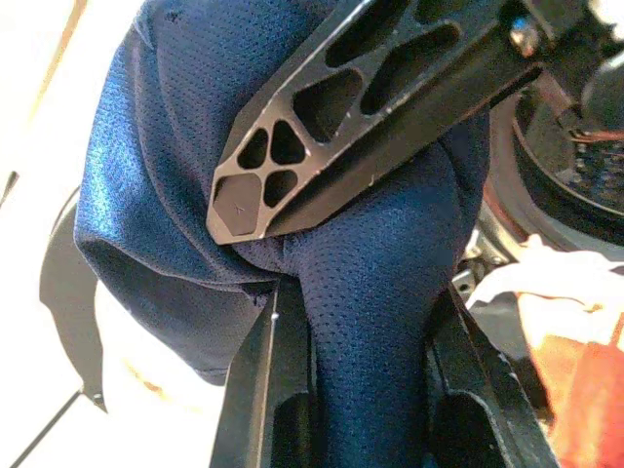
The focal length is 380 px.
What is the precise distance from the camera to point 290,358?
0.236 ft

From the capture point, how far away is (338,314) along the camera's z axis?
74 millimetres

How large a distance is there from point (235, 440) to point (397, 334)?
3.4 cm

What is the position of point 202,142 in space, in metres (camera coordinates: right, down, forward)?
(-0.023, -0.020, 0.081)

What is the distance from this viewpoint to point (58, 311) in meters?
0.362

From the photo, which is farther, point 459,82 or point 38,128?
point 38,128

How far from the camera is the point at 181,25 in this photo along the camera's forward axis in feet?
0.251

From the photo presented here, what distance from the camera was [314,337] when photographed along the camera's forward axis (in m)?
0.076

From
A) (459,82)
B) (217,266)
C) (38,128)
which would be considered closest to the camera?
(459,82)

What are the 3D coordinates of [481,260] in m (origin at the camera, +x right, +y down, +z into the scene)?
(0.167, 0.023, 0.372)

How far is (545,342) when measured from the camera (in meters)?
0.272

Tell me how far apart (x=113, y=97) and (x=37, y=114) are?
2.029 feet

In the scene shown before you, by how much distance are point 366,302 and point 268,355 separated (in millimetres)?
21

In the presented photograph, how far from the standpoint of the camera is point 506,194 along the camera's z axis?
1.097 feet

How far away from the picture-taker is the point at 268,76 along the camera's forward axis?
7.4cm

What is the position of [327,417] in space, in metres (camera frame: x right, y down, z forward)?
(0.003, 0.035, 0.073)

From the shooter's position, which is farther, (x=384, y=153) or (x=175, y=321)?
(x=175, y=321)

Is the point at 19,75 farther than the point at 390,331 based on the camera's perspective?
Yes

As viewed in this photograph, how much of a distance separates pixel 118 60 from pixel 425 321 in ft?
0.292

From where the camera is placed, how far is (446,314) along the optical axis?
3.22 inches

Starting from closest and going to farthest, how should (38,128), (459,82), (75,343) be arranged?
(459,82) → (75,343) → (38,128)

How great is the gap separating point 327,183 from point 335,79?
0.018 meters
